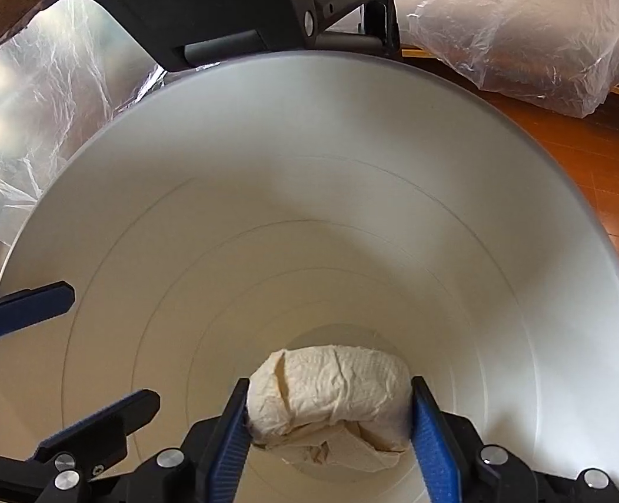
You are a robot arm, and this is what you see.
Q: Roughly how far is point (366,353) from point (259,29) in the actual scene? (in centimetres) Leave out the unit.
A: 12.8
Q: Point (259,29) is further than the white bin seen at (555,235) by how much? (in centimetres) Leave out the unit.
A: 4.0
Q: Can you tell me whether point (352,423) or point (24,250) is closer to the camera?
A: point (352,423)
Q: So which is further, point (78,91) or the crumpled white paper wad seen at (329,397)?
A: point (78,91)
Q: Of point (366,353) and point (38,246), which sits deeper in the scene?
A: point (38,246)
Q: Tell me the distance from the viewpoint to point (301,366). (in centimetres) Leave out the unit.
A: 10.1
